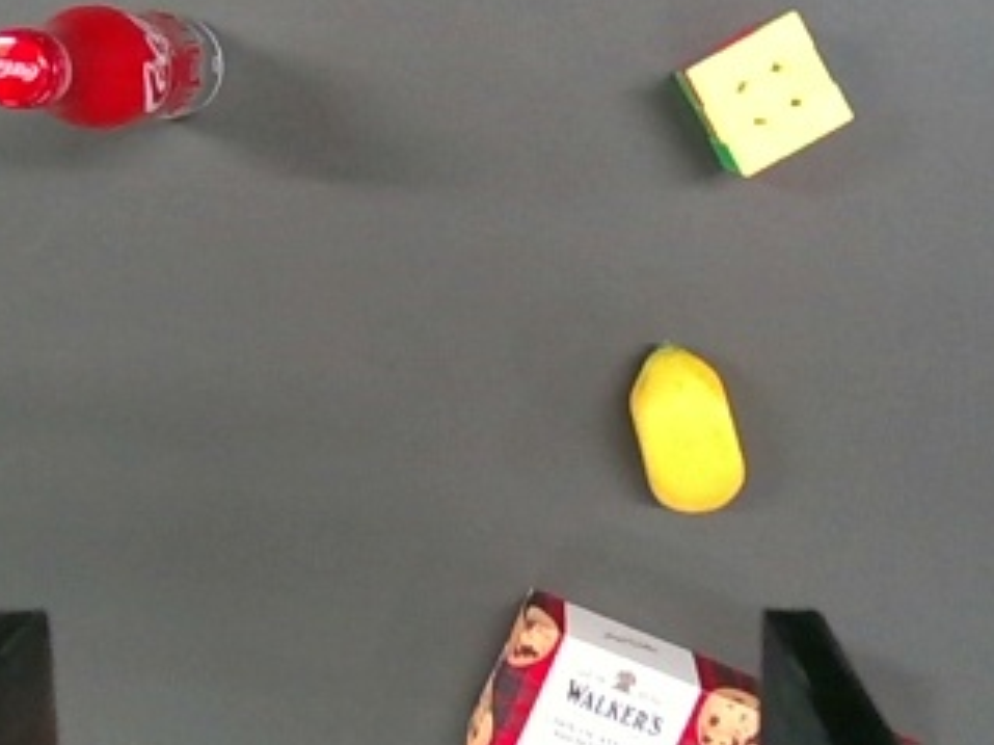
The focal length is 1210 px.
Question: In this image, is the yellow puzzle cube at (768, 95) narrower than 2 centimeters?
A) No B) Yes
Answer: A

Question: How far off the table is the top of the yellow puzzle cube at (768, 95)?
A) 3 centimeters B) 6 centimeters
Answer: B

